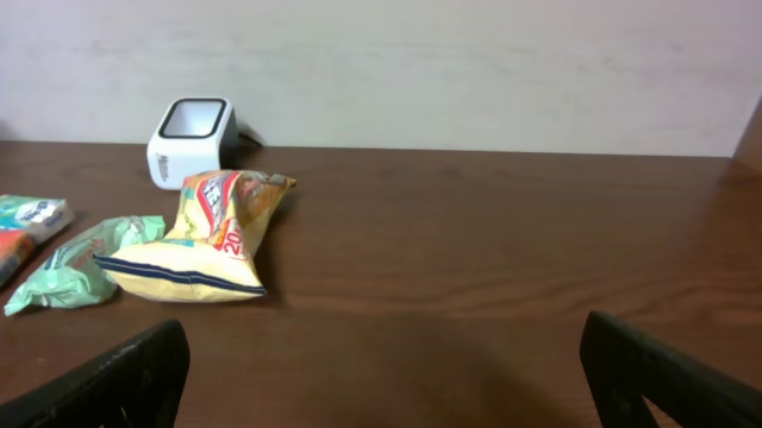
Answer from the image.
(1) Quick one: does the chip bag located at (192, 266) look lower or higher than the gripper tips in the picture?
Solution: higher
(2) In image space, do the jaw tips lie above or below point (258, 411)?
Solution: above
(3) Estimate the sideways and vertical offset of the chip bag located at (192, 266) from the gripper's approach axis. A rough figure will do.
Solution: left by 14 cm and down by 9 cm
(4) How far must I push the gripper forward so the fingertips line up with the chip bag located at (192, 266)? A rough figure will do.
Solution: 17 cm
